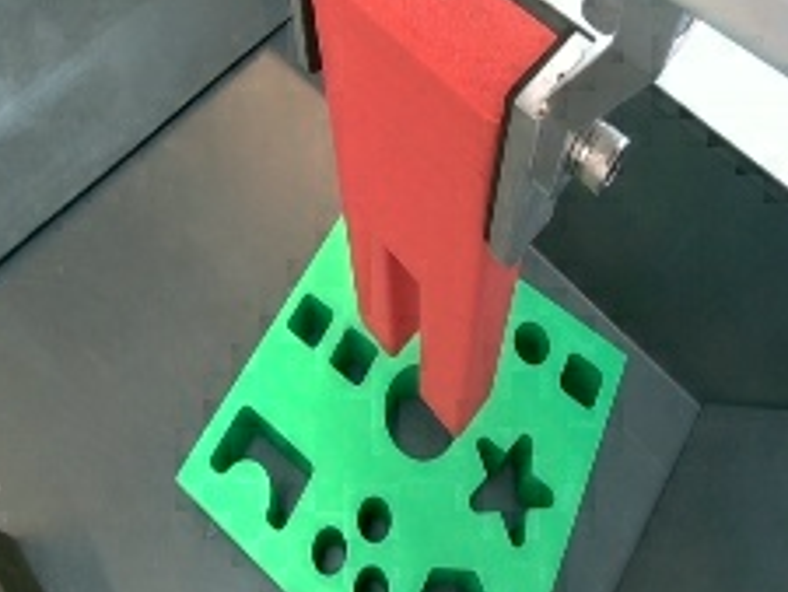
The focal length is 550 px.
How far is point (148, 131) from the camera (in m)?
0.532
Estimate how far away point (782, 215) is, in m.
0.340
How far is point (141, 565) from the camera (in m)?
0.379
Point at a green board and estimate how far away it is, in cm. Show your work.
Location: (323, 464)
Endpoints: (222, 405), (574, 522)
Apparent size = sqrt((574 - 222)^2 + (522 - 405)^2) = 371 px
Actual size: about 24.2 cm
Distance from the camera = focal length * actual size / apparent size = 550 * 24.2 / 371 = 35.9 cm
